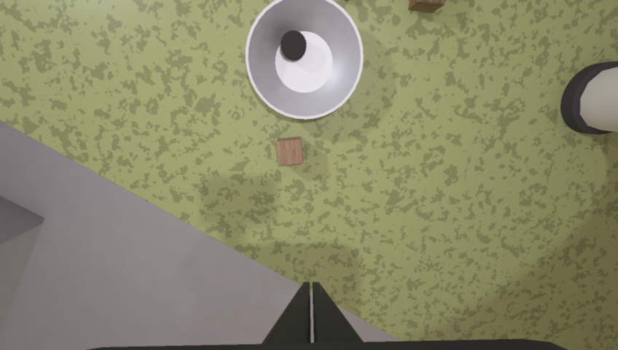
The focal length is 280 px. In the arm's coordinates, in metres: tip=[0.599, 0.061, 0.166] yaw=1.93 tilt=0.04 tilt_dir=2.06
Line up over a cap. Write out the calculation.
Cap: at (293, 45)
Where the gripper would land: (301, 164)
Offset right in the picture ≈ -0.006 m
Offset up in the picture ≈ 0.143 m
Picture right, in the arm's axes = (cos(yaw), sin(yaw)) = (cos(1.93), sin(1.93)) = (-0.352, 0.936)
Picture up, in the arm's axes = (-sin(yaw), cos(yaw)) = (-0.936, -0.352)
Move = offset right × picture right + offset up × picture up = -0.006 × (-0.352, 0.936) + 0.143 × (-0.936, -0.352) = (-0.132, -0.056) m
Target = tip + move = (0.599, 0.061) + (-0.132, -0.056) = (0.467, 0.005) m
Length of the move = √((-0.132)² + (-0.056)²) = 0.143 m
Lined up before the move (within 0.02 m)? 0.143 ≥ 0.02, so no
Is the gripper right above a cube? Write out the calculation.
Cube: at (289, 151)
Where the gripper would land: (301, 164)
Offset right in the picture ≈ -0.013 m
Offset up in the picture ≈ 0.024 m
Picture right, in the arm's axes = (cos(yaw), sin(yaw)) = (cos(1.93), sin(1.93)) = (-0.352, 0.936)
Picture up, in the arm's axes = (-sin(yaw), cos(yaw)) = (-0.936, -0.352)
Move = offset right × picture right + offset up × picture up = -0.013 × (-0.352, 0.936) + 0.024 × (-0.936, -0.352) = (-0.018, -0.021) m
Target = tip + move = (0.599, 0.061) + (-0.018, -0.021) = (0.581, 0.040) m
Length of the move = √((-0.018)² + (-0.021)²) = 0.028 m
Lined up (within 0.02 m)? 0.028 ≥ 0.02, so no
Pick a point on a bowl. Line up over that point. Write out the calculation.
Bowl: at (319, 64)
Where the gripper would land: (301, 164)
Offset right in the picture ≈ 0.026 m
Offset up in the picture ≈ 0.125 m
Picture right, in the arm's axes = (cos(yaw), sin(yaw)) = (cos(1.93), sin(1.93)) = (-0.352, 0.936)
Picture up, in the arm's axes = (-sin(yaw), cos(yaw)) = (-0.936, -0.352)
Move = offset right × picture right + offset up × picture up = 0.026 × (-0.352, 0.936) + 0.125 × (-0.936, -0.352) = (-0.126, -0.020) m
Target = tip + move = (0.599, 0.061) + (-0.126, -0.020) = (0.473, 0.041) m
Length of the move = √((-0.126)² + (-0.020)²) = 0.128 m
Lined up before the move (within 0.02 m)? 0.128 ≥ 0.02, so no
